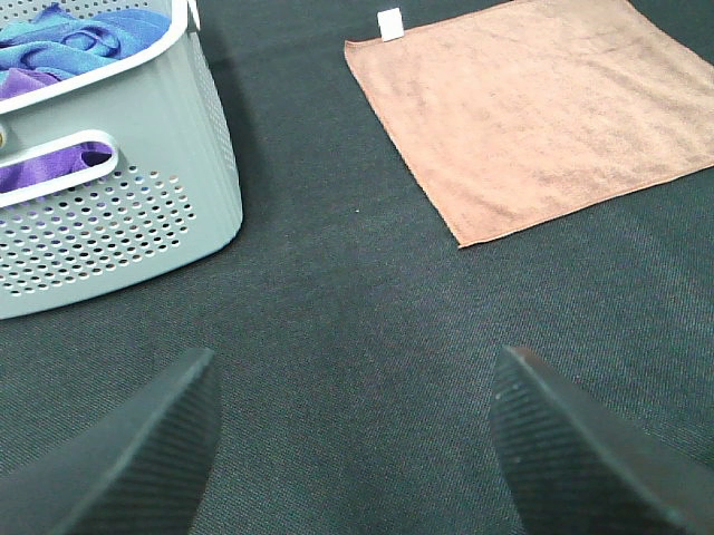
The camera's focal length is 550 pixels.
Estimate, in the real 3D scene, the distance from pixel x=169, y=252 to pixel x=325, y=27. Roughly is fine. Around 39 cm, point to point.
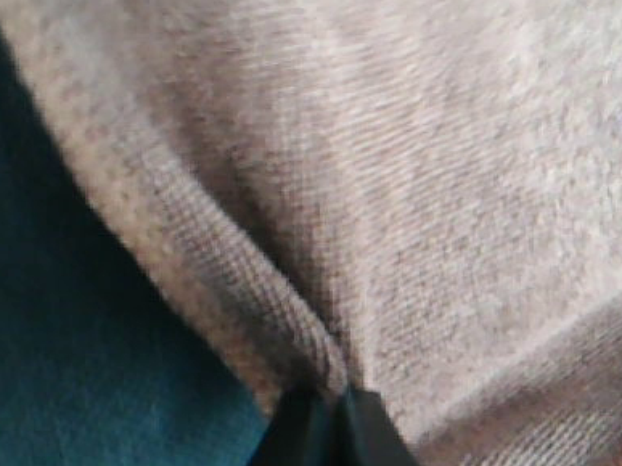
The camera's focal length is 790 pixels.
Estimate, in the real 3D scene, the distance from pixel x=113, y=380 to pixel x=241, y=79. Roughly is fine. Around 5 cm, point to point.
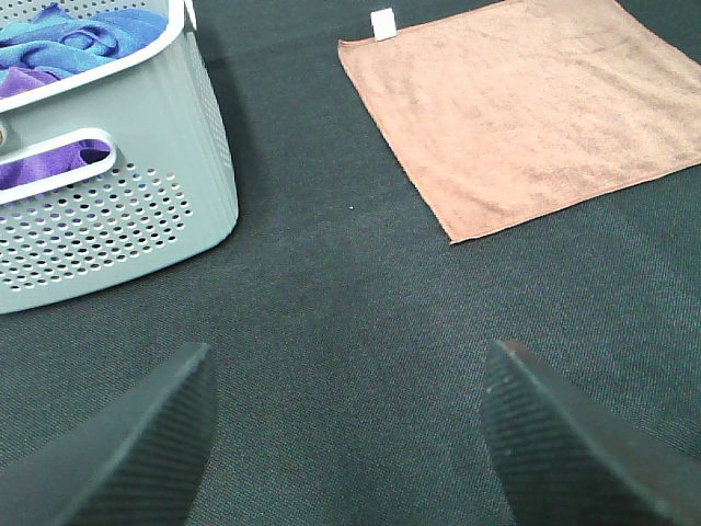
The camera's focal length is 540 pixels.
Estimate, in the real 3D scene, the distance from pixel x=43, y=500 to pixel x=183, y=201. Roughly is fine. Around 36 cm, point to point.
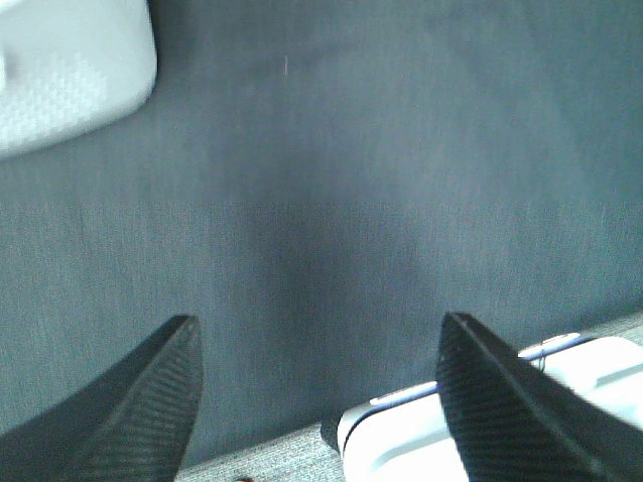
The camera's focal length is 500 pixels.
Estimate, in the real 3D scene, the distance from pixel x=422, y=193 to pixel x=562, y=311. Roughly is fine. Around 14 cm, point to point.
